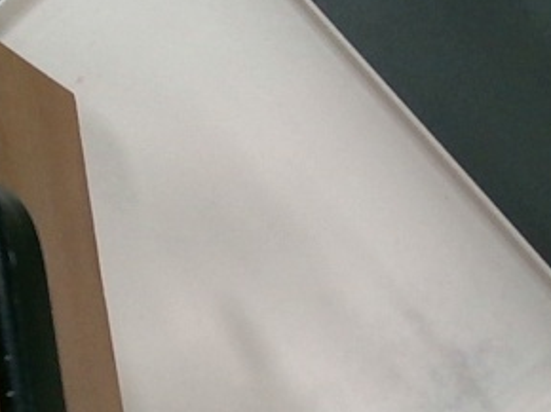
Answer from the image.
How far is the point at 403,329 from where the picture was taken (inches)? approximately 14.6 inches
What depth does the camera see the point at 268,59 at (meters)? approximately 0.418 meters
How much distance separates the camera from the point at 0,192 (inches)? approximately 5.6 inches
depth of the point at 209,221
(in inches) approximately 16.2 inches
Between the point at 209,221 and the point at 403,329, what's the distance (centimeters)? approximately 12.2 centimeters
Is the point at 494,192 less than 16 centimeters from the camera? no
